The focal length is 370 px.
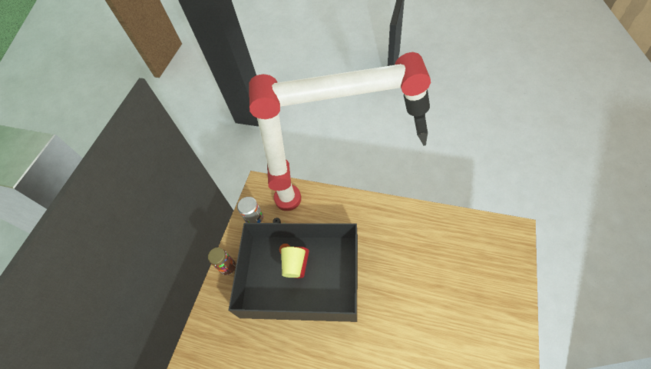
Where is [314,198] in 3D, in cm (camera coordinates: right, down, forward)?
(-4.4, 5.7, 146.8)

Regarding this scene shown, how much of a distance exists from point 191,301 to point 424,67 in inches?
58.27

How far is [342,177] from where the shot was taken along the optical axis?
2322 mm

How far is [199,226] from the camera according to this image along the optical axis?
68.02 inches

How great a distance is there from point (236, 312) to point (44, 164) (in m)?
1.114

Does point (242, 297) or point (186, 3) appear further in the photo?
point (186, 3)

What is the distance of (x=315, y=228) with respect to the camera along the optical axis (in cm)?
130.9

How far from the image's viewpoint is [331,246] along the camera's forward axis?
1354 millimetres

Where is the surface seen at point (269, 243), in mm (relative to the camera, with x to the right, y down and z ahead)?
(-209, 221, 1384)

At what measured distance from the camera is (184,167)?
1531mm

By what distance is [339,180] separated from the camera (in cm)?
231.5

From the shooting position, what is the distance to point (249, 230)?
1349 millimetres

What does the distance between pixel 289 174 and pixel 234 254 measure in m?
0.374

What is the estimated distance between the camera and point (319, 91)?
0.983 metres

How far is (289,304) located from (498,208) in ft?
4.690

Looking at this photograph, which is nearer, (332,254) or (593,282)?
(332,254)

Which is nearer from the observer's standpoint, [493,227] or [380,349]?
[380,349]
